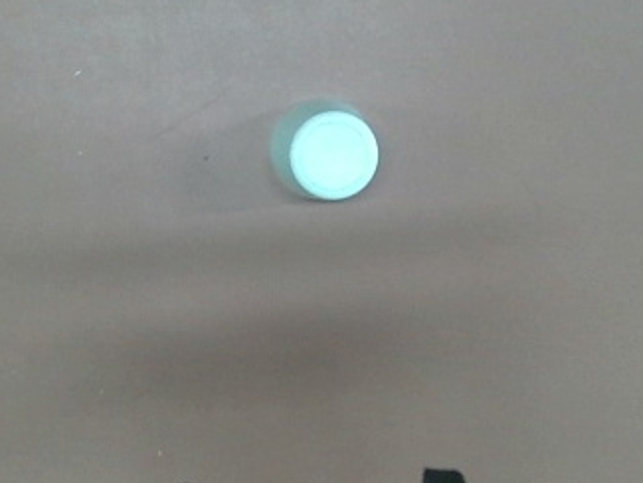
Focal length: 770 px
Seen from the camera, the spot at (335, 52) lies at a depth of 21.9 inches.
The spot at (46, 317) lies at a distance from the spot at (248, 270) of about 6.2 inches.
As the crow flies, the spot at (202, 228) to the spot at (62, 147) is 4.7 inches.
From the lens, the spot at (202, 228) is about 22.4 inches away.
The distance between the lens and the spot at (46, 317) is 22.3 inches.
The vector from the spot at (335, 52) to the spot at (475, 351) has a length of 9.9 inches.
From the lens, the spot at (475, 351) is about 23.9 inches away.
